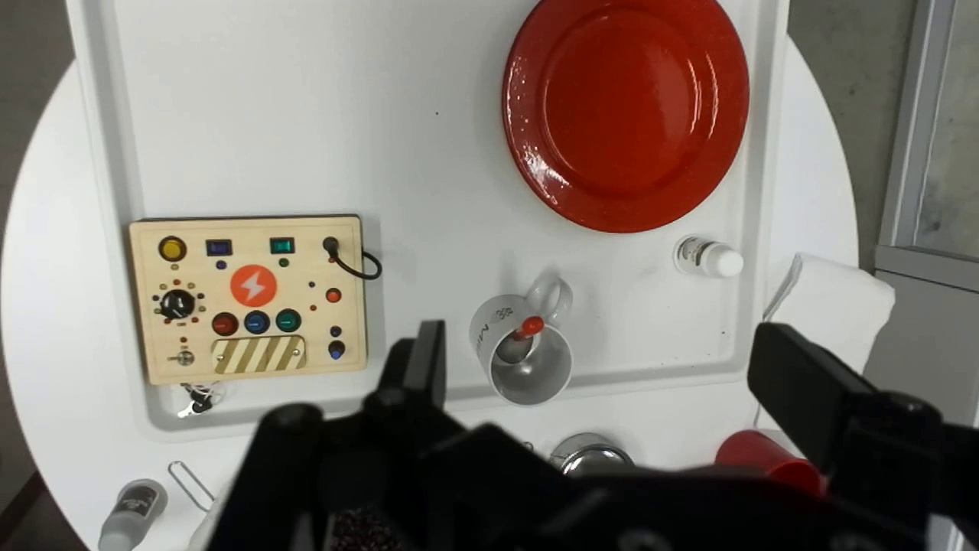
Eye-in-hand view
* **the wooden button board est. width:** 19.4 cm
